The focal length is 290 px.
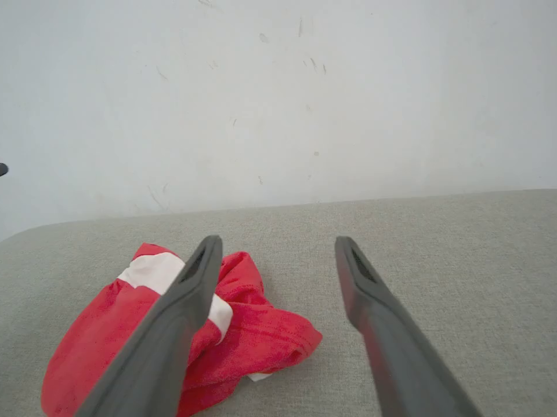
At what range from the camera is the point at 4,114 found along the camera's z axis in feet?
1.999

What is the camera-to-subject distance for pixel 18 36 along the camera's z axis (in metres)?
0.520

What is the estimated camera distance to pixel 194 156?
611 mm

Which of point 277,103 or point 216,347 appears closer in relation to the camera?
point 216,347

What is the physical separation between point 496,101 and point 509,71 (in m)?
0.051

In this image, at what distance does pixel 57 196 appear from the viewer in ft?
2.337

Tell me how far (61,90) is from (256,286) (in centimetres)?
61.3

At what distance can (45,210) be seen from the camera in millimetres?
742

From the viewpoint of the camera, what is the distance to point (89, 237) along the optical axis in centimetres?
47.0

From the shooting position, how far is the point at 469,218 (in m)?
0.377

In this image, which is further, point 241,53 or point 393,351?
point 241,53

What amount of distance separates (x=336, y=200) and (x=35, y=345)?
0.534 metres

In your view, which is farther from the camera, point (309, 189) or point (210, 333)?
point (309, 189)

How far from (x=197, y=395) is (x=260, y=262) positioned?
0.523 feet

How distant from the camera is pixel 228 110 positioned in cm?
55.1

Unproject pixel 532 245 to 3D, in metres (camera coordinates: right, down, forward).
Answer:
(0.286, 0.042, 0.310)

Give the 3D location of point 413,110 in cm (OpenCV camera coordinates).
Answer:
(24.5, -17.8, 51.3)

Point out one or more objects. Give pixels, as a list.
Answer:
- garment (109,328)
